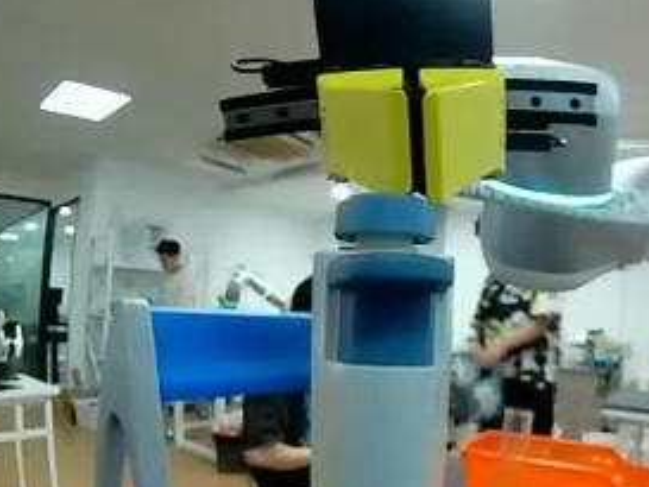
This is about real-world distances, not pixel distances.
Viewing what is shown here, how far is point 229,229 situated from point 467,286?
9.275 ft

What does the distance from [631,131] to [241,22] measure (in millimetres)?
2901

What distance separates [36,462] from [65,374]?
2.54 m

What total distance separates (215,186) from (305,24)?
323.6cm

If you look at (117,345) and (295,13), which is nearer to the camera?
(117,345)

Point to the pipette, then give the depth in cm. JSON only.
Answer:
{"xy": [376, 424], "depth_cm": 8.8}

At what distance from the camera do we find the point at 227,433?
10.007 ft

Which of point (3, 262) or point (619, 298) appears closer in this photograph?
point (619, 298)

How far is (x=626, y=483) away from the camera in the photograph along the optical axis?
1.969 ft

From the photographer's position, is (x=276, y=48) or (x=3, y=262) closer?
(x=276, y=48)

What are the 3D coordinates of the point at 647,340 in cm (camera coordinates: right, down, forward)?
(331.8, 86.4, 436.6)

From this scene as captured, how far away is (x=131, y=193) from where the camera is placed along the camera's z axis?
193.20 inches

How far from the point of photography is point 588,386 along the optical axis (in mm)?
3427

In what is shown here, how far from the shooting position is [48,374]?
16.993 ft

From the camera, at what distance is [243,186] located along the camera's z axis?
577.3 cm

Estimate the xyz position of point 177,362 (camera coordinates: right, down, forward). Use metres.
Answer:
(-0.104, 0.080, 0.337)

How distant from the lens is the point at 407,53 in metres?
0.17

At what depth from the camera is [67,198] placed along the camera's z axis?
531.6 cm
